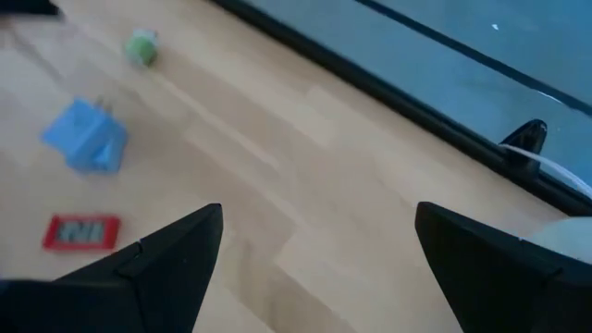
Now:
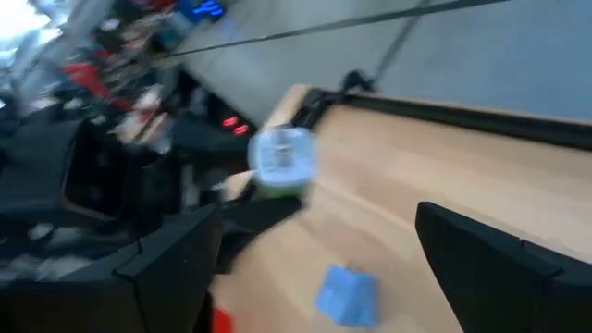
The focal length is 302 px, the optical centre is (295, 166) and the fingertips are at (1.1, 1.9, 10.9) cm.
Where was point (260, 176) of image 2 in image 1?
out of view
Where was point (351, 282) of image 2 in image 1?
[94, 118]
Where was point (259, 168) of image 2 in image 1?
out of view
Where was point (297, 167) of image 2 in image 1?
out of view
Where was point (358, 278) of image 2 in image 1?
[104, 117]
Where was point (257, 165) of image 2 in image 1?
out of view
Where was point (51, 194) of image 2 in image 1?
out of view
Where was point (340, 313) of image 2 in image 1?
[75, 149]
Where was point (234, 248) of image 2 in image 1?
out of view
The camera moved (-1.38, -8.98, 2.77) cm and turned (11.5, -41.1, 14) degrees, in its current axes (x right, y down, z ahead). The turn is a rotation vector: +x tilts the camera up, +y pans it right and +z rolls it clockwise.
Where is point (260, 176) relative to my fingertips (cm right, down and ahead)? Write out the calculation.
In image 1: out of view, so can't triangulate
Estimated depth ≈ 14.9 cm
Right of the camera = (x - centre x) * depth / focal length = (260 - 295) * 14.9 / 302 = -1.7 cm
Down from the camera = (y - centre y) * depth / focal length = (176 - 166) * 14.9 / 302 = 0.5 cm
From the fingertips = (right, down, depth) - fingertips = (-1.7, 0.5, 14.9) - (1.1, 1.9, 10.9) = (-2.8, -1.4, 4.0) cm
Between the fingers? no
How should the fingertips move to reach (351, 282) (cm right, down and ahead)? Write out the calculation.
In image 1: (94, 118)
Lens distortion: small
Corrected for the turn = (94, 118) rotated by (-11.5, 41.1, -14) degrees = (336, 201)
Shift in y = 201 - 282 = -81 px
Pixels from centre = 201 - 166 = 35 px
Depth = (focal length * move down - pixels from centre * move ahead) / shift = (302 * (-8.98) - 35 * 2.77) / (-81) = (-2711.96 - 96.95) / (-81) = -2808.91 / (-81) = 34.7 cm
Right of the camera ≈ 6.4 cm
Down from the camera ≈ 13.5 cm
From the fingertips = (right, down, depth) - fingertips = (6.4, 13.5, 34.7) - (1.1, 1.9, 10.9) = (5.3, 11.6, 23.8) cm
Between the fingers? no
